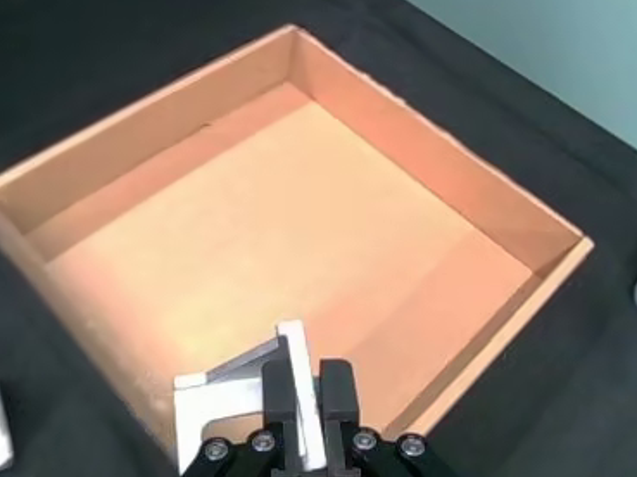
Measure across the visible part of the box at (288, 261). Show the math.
Actual span ≈ 19.9 cm
Edge pixels: (125, 111), (447, 408)
Span in the image = √((447 - 125)² + (408 - 111)²) = 438 px
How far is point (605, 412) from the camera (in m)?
0.304
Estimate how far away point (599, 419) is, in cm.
30.1
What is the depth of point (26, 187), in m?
0.313
